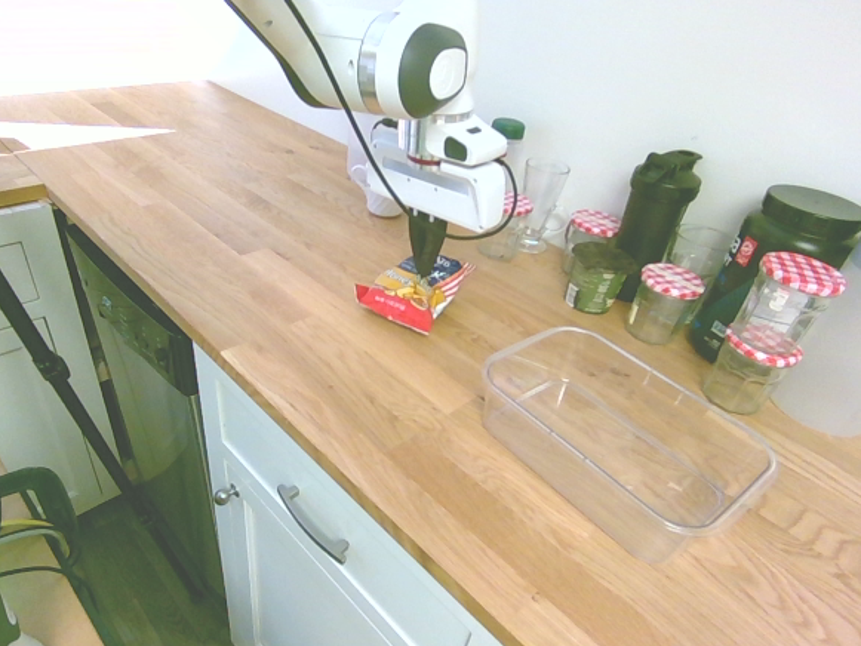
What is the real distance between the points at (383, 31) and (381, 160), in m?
0.22
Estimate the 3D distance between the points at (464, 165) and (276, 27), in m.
0.24
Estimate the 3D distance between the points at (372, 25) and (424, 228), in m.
0.26
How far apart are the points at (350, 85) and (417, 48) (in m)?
0.08
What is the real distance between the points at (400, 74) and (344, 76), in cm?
6.4
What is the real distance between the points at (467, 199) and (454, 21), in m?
0.18
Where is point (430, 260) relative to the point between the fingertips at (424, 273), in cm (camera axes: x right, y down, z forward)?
0.6, -1.4, -2.9
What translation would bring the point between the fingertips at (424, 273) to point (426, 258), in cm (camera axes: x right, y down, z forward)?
0.0, -1.6, -2.9
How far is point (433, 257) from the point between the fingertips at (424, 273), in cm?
3.5
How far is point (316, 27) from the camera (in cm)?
55.9
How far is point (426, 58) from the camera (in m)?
0.53
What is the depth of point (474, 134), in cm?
64.0
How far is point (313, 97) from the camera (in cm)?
60.5
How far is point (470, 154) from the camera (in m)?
0.62
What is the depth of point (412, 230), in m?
0.76
